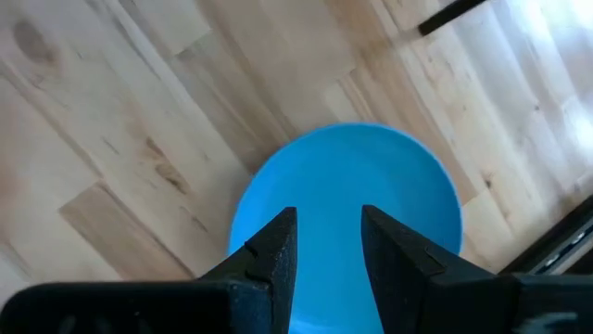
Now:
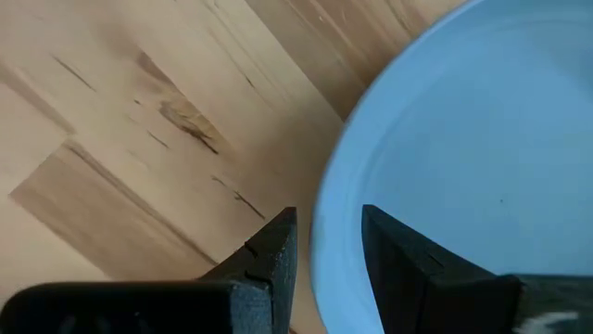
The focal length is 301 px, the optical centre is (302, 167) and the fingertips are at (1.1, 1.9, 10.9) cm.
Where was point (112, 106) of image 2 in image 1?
[128, 164]
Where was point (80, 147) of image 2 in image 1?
[106, 185]
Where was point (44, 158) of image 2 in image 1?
[83, 189]
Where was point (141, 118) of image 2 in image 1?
[143, 172]
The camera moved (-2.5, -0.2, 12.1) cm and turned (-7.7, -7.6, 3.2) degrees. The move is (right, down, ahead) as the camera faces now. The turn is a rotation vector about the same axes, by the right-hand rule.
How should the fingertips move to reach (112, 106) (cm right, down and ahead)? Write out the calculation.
Same point in image 1: (128, 164)
Lens distortion: small
Corrected for the turn = (128, 164) rotated by (7.7, 7.6, -3.2) degrees = (176, 133)
Parallax in x = 176 - 112 = 64 px
Pixels from centre = 176 - 302 = -126 px
Depth = (focal length · move right - pixels from centre · move ahead) / parallax = (301 · (-2.5) - (-126) · 12.1) / 64 = (-752.5 - (-1524.6)) / 64 = 772.1 / 64 = 12.1 cm
Right of the camera = (x - centre x) · depth / focal length = (112 - 302) · 12.1 / 301 = -7.6 cm
Down from the camera = (y - centre y) · depth / focal length = (106 - 167) · 12.1 / 301 = -2.5 cm
Offset = (right, down, depth) - fingertips = (-7.6, -2.5, 12.1) - (1.1, 1.9, 10.9) = (-8.7, -4.4, 1.2) cm
If I closed now, would that point be between the fingertips? no
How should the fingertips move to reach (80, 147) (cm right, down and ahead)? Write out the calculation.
Same point in image 1: (106, 185)
Lens distortion: small
Corrected for the turn = (106, 185) rotated by (7.7, 7.6, -3.2) degrees = (159, 154)
Parallax in x = 159 - 80 = 79 px
Pixels from centre = 159 - 302 = -143 px
Depth = (focal length · move right - pixels from centre · move ahead) / parallax = (301 · (-2.5) - (-143) · 12.1) / 79 = (-752.5 - (-1730.3)) / 79 = 977.8 / 79 = 12.4 cm
Right of the camera ≈ -9.3 cm
Down from the camera ≈ -0.8 cm
Offset = (right, down, depth) - fingertips = (-9.3, -0.8, 12.4) - (1.1, 1.9, 10.9) = (-10.4, -2.7, 1.5) cm
If I closed now, would that point be between the fingertips? no
